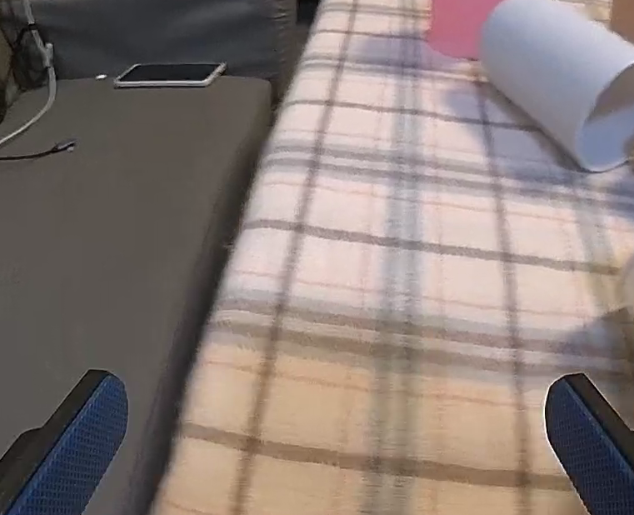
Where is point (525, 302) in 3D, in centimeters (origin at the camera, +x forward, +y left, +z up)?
(19.8, -8.5, -1.9)

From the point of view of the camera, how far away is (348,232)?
0.229 meters

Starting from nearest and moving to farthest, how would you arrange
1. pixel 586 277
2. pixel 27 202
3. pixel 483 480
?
pixel 483 480 → pixel 586 277 → pixel 27 202

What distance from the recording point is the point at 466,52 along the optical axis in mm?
331

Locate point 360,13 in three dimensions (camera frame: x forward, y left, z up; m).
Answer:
(0.393, -0.035, 0.203)

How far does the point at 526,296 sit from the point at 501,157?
93mm

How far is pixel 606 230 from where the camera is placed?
22.0 centimetres

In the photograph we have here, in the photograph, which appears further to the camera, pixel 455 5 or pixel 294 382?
pixel 455 5

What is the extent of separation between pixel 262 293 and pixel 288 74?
0.625 meters

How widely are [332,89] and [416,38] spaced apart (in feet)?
0.325

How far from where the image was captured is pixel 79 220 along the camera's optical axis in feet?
1.765

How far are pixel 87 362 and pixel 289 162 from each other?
290 millimetres

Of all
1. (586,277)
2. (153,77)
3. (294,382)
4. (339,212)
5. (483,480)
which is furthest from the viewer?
(153,77)

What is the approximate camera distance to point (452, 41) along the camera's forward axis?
0.329 metres

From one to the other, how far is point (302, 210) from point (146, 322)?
0.271 m

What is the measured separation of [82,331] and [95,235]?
0.123 m

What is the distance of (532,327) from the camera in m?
0.190

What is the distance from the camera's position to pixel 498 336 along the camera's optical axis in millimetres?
189

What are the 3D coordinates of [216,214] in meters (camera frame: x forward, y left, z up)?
(0.544, 0.109, 0.046)

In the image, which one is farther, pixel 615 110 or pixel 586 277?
pixel 615 110

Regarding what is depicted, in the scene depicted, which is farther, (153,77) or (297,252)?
(153,77)

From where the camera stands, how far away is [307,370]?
185 millimetres

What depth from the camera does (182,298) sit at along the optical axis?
0.471 m
